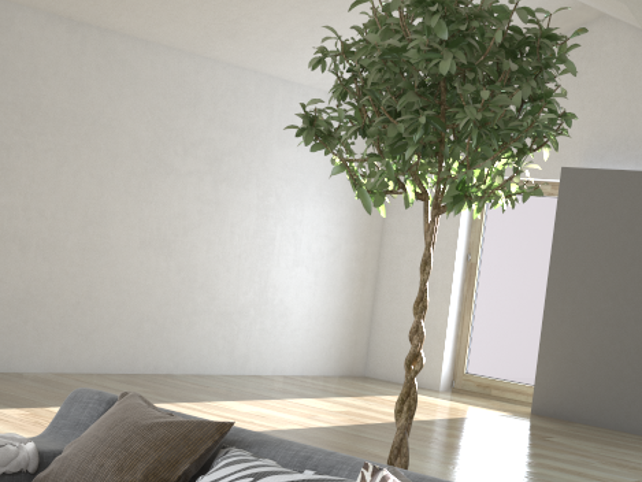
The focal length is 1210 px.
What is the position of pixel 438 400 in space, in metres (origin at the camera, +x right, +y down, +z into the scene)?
(1.08, 1.46, 11.02)

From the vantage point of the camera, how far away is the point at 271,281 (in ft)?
37.7

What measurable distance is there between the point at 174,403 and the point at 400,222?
171 inches

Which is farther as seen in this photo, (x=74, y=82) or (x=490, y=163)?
(x=74, y=82)

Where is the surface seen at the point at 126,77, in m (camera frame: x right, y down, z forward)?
(-1.57, -1.32, 10.12)

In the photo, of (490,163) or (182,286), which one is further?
(182,286)

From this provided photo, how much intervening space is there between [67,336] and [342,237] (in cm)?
331

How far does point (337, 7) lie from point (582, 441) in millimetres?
4055

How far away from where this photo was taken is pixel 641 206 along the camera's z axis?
10.3 metres

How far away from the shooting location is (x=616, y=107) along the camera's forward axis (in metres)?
10.9

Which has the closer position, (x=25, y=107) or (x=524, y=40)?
(x=524, y=40)

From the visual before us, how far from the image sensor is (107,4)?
9557mm

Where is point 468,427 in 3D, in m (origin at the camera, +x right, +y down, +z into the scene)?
(1.14, 1.44, 9.26)

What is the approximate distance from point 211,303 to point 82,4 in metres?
2.89

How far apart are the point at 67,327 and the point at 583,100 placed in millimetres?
5020

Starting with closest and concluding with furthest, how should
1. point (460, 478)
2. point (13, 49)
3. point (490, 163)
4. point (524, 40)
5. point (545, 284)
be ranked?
point (490, 163) < point (524, 40) < point (460, 478) < point (13, 49) < point (545, 284)

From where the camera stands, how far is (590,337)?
10470mm

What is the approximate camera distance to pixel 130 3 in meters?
9.59

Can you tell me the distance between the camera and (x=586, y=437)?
9487 millimetres

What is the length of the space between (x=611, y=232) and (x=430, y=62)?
7737mm

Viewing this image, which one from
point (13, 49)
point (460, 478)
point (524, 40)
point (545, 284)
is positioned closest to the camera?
point (524, 40)

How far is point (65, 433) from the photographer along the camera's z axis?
11.7ft

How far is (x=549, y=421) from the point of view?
10361 mm
